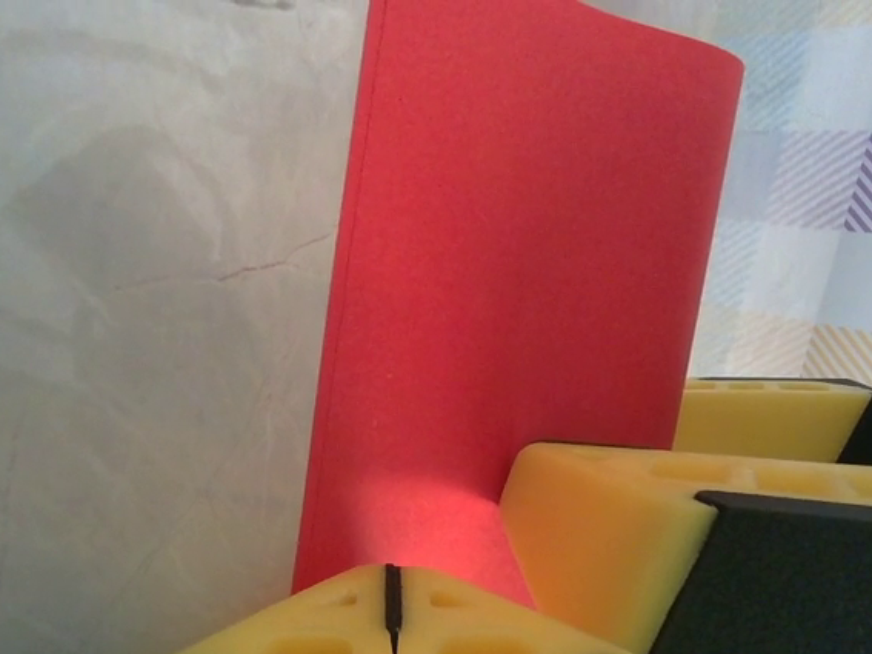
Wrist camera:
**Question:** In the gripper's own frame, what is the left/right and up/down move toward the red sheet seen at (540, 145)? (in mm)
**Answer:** right by 23 mm; up by 63 mm

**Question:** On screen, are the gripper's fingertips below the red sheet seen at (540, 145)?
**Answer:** yes

